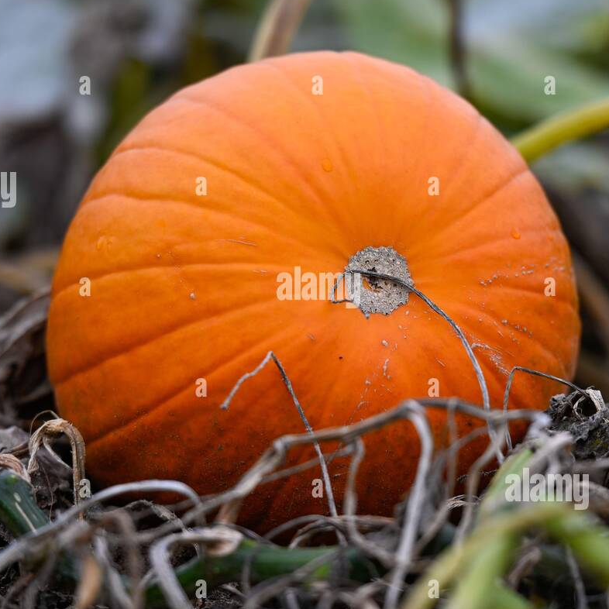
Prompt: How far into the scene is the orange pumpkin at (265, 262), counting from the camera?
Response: 59.6cm from the camera.

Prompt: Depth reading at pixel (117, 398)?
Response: It's 60.6cm away.

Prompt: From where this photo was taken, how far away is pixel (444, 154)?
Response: Maybe 61.9cm.

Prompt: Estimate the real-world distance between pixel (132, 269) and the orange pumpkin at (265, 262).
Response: Straight line: 5.7cm.

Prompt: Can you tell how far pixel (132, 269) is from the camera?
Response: That's 60.7cm.

